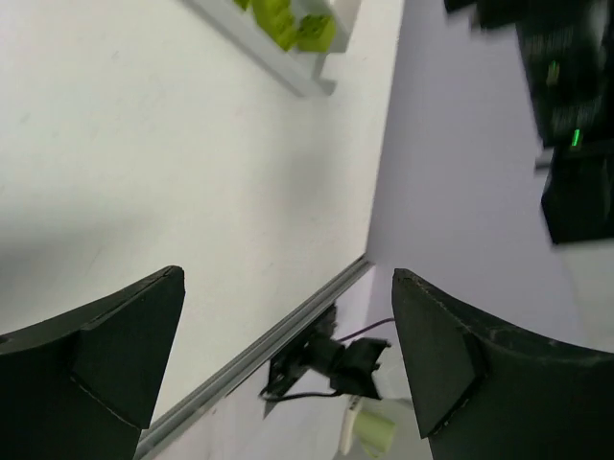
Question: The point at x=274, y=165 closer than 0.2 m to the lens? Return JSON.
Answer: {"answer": false}

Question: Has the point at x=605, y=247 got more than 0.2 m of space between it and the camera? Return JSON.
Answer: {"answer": true}

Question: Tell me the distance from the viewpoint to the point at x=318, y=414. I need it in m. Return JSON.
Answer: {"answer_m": 0.831}

